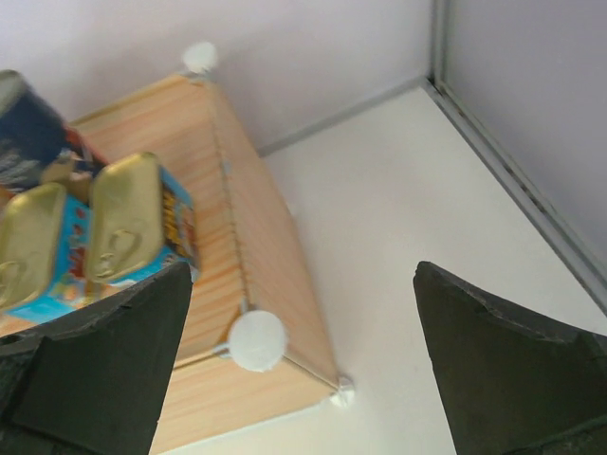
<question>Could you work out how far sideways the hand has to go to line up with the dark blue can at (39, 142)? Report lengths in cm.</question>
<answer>20.1 cm left.</answer>
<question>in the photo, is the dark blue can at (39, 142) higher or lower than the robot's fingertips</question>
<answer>Higher.</answer>
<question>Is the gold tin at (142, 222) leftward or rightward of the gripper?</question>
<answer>Left.</answer>
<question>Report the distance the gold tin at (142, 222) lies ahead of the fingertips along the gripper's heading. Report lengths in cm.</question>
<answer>Roughly 7.3 cm.</answer>
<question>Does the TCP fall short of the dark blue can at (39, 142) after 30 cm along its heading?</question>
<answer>No.</answer>
